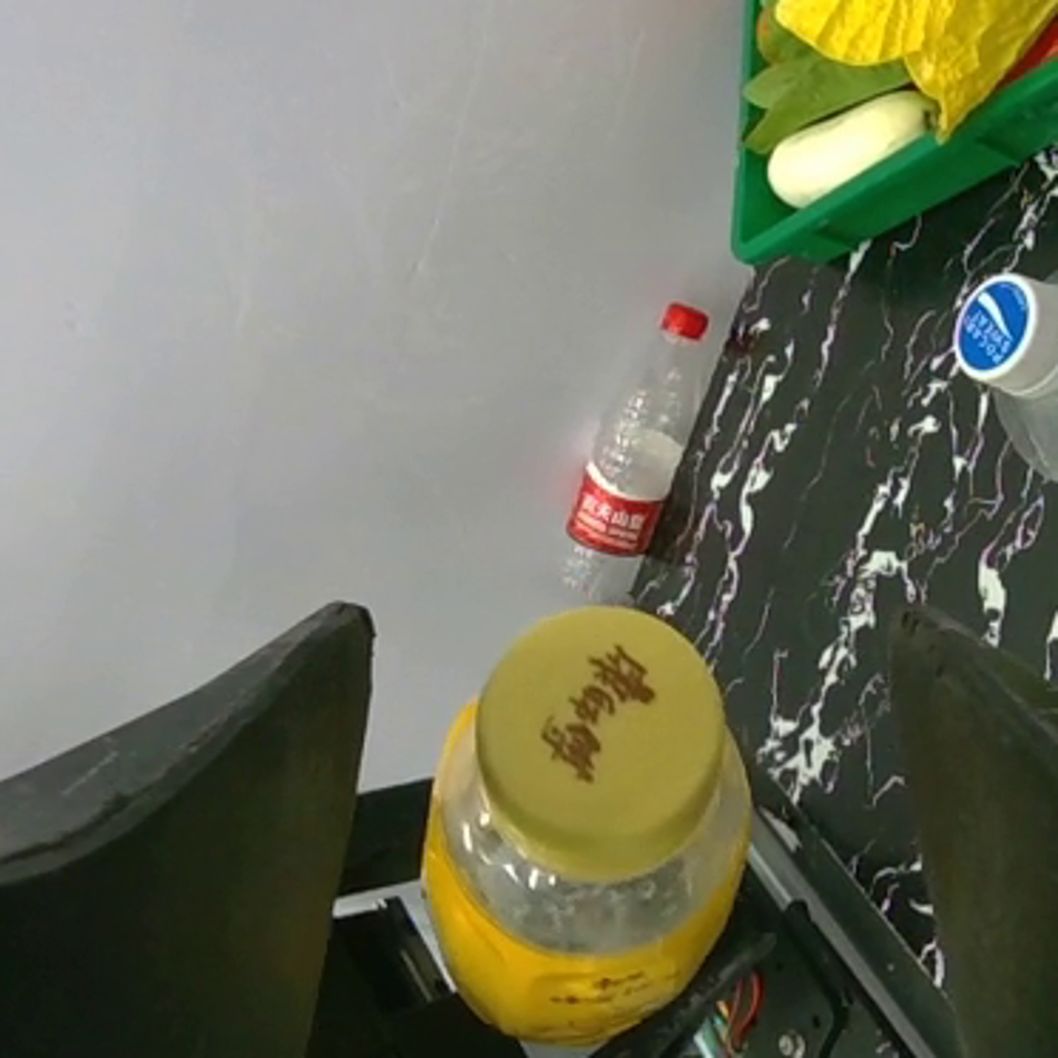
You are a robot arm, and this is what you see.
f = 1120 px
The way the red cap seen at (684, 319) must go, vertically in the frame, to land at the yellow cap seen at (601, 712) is down.
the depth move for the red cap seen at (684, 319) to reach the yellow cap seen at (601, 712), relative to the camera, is closer
